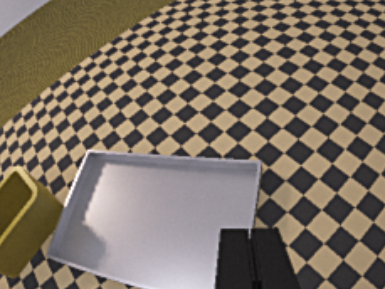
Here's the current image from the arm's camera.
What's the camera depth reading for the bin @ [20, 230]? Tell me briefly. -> Depth: 12.5 inches.
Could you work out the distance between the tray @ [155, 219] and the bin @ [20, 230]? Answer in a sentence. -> They're about 6.8 inches apart.
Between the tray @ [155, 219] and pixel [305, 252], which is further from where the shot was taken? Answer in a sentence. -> The tray @ [155, 219] is the farther one.
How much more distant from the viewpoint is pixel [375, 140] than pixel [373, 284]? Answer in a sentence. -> That's about 3.3 inches.
